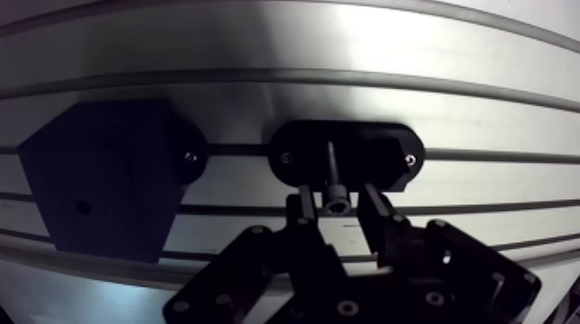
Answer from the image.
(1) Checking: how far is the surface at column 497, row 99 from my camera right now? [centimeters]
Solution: 19.6 cm
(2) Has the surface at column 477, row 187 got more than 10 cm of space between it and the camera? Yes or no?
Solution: Yes
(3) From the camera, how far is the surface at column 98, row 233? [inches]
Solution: 6.4 in
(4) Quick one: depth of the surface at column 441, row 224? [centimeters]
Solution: 12.9 cm
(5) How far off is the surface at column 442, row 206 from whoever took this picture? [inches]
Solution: 9.4 in
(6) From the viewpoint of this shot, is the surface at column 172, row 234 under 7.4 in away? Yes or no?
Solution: No
